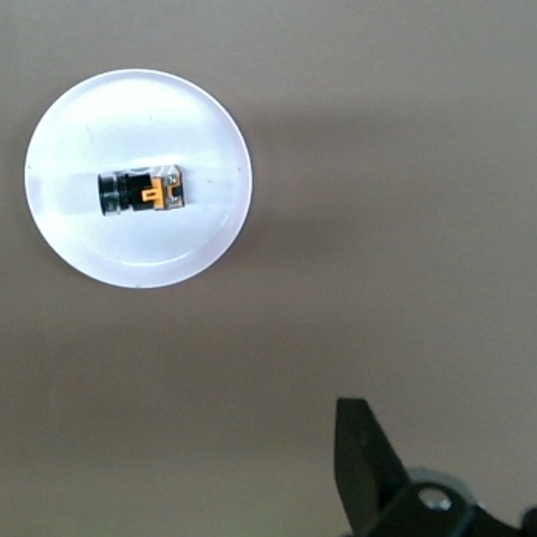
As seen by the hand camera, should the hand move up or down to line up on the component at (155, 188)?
up

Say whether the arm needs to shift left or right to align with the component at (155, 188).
left

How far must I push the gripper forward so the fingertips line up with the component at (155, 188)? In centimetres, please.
32.0 cm

